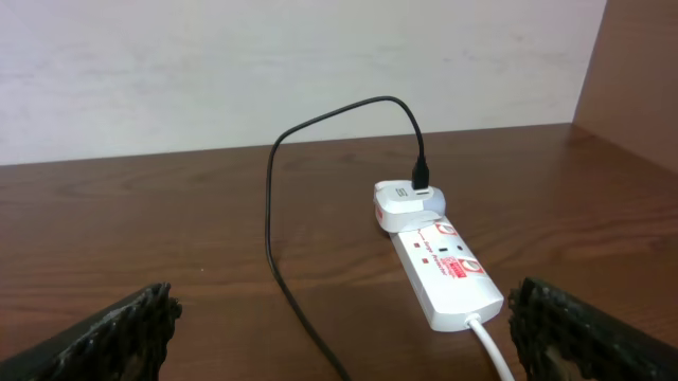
how far from the socket at (x=443, y=268) are the gripper tips right now
approx. 22.9 cm
